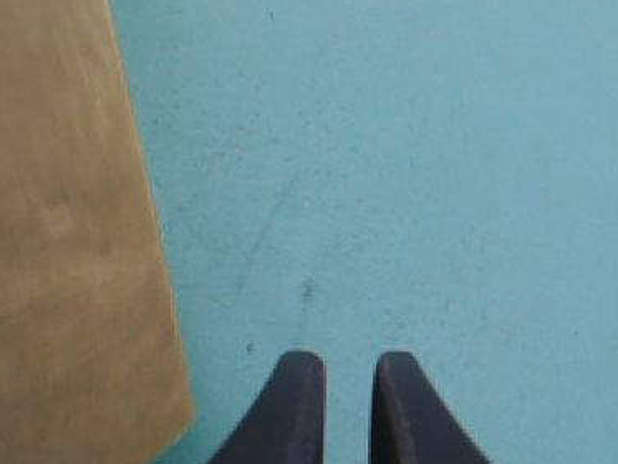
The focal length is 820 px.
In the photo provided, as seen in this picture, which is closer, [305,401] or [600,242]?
[305,401]

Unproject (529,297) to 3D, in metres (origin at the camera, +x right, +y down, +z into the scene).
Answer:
(0.108, 0.032, 0.401)

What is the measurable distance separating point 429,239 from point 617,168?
0.11m

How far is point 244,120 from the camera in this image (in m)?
0.41

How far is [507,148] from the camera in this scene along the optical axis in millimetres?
422

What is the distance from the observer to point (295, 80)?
0.41 m

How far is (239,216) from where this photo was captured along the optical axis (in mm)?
391

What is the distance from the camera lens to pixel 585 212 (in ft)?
1.37

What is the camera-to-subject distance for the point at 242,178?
0.40m

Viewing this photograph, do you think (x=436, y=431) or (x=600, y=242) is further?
(x=600, y=242)

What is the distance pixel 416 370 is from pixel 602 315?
0.32 metres

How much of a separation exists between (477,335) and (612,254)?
0.09 meters

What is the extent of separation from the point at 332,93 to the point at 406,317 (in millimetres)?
120

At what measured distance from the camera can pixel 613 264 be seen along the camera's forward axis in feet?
1.35

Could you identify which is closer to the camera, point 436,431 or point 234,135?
point 436,431

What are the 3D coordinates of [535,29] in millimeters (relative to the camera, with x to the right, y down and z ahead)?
(125, -112, 445)

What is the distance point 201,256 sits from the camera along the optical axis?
0.38m

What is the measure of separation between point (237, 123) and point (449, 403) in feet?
0.55

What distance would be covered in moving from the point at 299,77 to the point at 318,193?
0.06m

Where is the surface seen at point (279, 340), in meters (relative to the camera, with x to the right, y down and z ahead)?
(-0.014, 0.050, 0.378)

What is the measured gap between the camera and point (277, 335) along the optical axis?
14.89 inches
